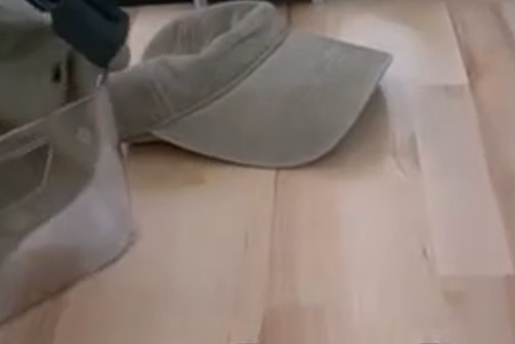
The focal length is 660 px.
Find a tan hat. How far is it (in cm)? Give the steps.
Location: (247, 90)
Edge pixels: (144, 60), (363, 107)
Apparent size = √((363 - 144)² + (107 - 60)²) = 224 px
Real size ≈ 15.1 cm
Distance = focal length × real size / apparent size = 660 × 15.1 / 224 = 44.5 cm
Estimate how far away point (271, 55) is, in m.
0.468
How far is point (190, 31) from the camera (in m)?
0.484
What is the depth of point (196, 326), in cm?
35.0
